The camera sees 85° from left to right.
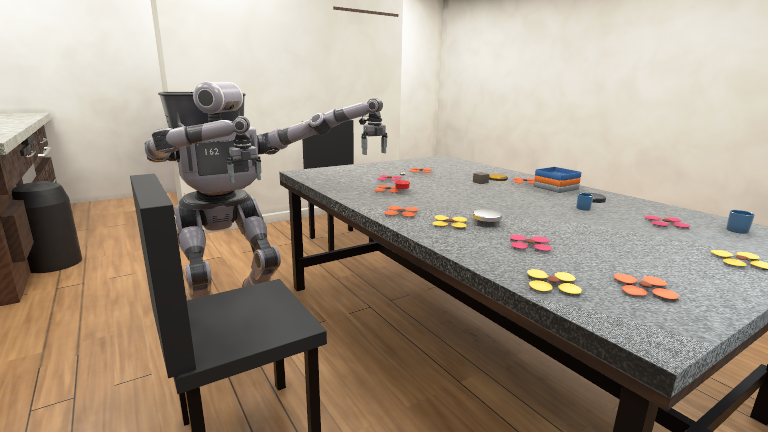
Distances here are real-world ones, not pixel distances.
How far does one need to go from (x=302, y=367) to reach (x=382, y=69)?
10.117ft

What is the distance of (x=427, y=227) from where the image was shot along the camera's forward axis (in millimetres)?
1520

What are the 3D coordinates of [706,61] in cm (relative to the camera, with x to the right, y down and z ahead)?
(277.8, -133.1, 362.1)

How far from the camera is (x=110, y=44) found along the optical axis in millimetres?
4211

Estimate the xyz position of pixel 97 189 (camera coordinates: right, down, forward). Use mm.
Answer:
(-3046, -282, 4470)

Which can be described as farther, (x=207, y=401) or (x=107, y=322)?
(x=107, y=322)

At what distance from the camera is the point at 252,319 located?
4.584 ft

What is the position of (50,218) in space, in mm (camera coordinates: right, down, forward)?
(-2175, 16, 2742)

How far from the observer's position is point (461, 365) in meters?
1.94

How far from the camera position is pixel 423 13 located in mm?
6054

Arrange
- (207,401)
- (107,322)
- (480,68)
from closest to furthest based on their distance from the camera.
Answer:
(207,401), (107,322), (480,68)

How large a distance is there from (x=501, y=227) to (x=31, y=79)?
4659mm

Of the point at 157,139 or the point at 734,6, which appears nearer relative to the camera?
the point at 157,139

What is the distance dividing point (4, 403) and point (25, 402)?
7.8cm

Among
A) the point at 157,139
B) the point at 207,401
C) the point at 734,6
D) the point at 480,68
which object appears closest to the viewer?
the point at 157,139

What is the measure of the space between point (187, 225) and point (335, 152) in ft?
4.95

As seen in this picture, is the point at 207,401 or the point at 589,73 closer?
the point at 207,401

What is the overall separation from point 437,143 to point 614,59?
2.94m

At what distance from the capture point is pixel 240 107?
82.54 inches

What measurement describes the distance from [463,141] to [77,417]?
218.58 inches

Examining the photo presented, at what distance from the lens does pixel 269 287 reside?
63.65 inches

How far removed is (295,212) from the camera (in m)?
2.46

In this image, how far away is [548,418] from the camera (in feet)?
5.37
